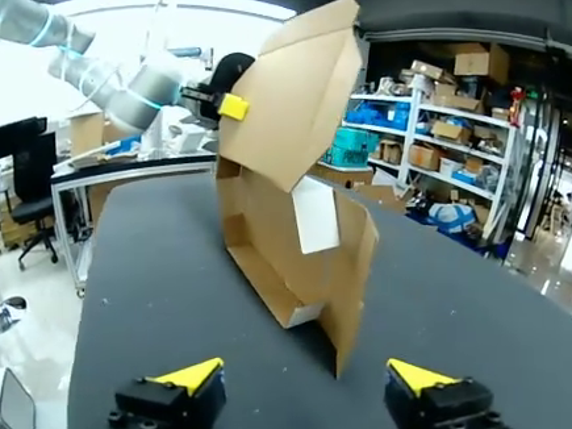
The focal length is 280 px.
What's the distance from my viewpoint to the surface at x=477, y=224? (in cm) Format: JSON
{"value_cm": 221}
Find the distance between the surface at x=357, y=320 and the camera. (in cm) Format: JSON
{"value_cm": 18}
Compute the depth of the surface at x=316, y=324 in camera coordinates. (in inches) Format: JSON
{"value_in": 10}
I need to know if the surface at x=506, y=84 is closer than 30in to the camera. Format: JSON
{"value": false}
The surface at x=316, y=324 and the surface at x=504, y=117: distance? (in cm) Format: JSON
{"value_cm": 266}
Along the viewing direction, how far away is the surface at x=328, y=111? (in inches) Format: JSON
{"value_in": 7}
